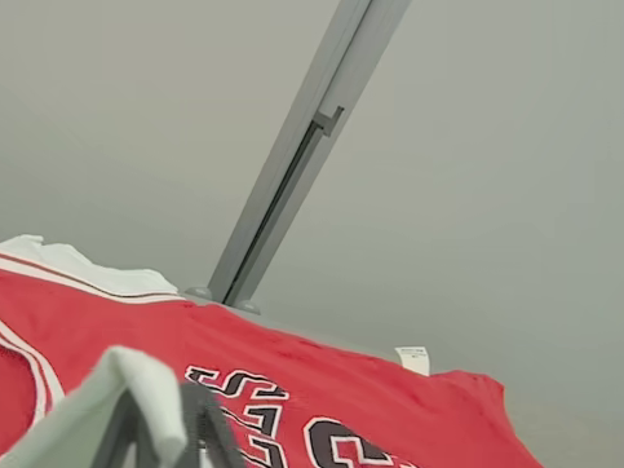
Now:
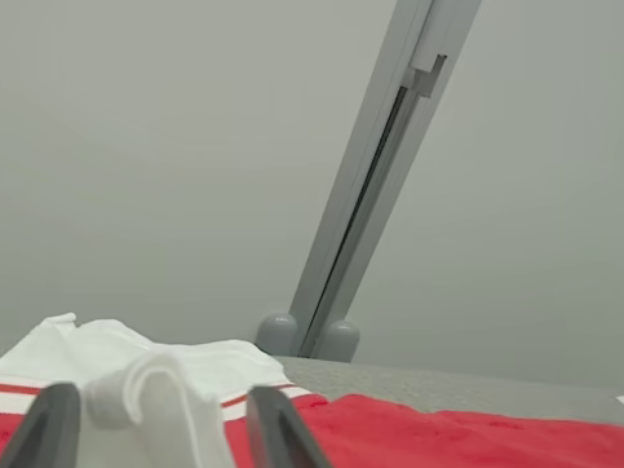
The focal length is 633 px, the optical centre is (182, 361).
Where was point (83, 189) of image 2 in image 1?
[59, 159]
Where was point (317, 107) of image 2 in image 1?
[245, 129]
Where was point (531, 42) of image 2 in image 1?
[407, 108]
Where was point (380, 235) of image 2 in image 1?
[283, 236]
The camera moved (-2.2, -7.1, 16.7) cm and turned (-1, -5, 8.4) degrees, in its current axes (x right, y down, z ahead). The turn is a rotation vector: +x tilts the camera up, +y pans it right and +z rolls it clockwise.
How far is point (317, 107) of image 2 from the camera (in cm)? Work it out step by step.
In image 1: (245, 129)
Lens distortion: small
Corrected for the turn = (245, 129) rotated by (1, 5, -8.4) degrees = (266, 103)
Disparity in x = 266 − 317 = -51 px
Pixels from centre = 266 − 182 = 84 px
Depth = (focal length × move right − pixels from centre × move ahead) / disparity = (633 × (-2.2) − 84 × 16.7) / (-51) = (-1392.6 − 1402.8) / (-51) = -2795.4 / (-51) = 54.8 cm
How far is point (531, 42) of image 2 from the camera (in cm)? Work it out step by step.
In image 1: (407, 108)
Lens distortion: too large to triangulate
Estimated depth ≈ 52.7 cm
